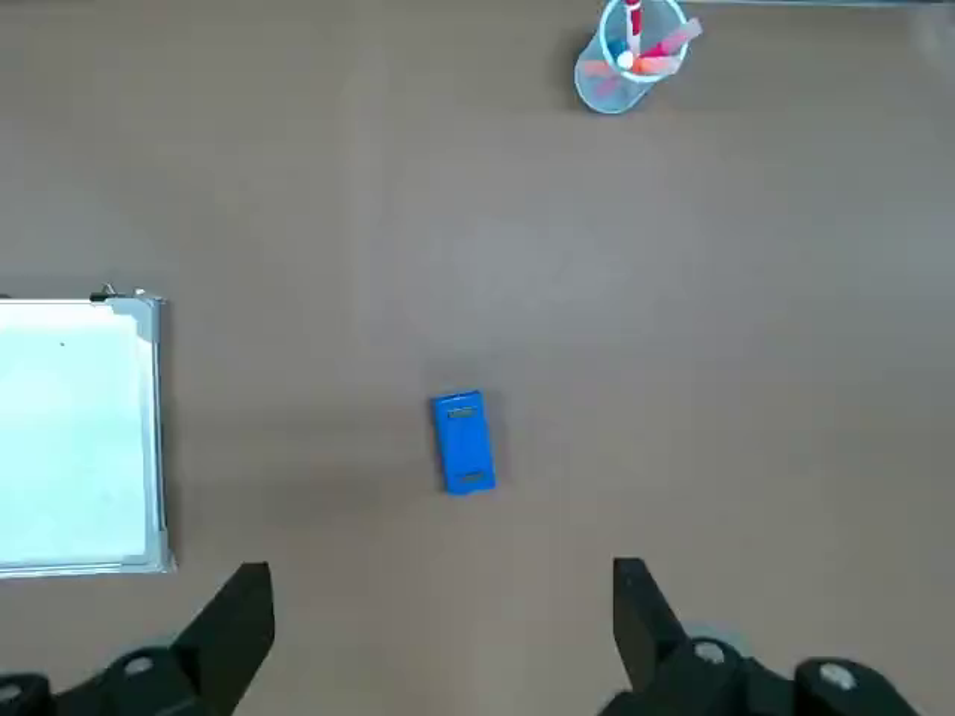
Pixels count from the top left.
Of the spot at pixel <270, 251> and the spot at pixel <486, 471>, the spot at pixel <270, 251> is lower.
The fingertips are 49.8 cm off the table.
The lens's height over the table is 65.0 cm.
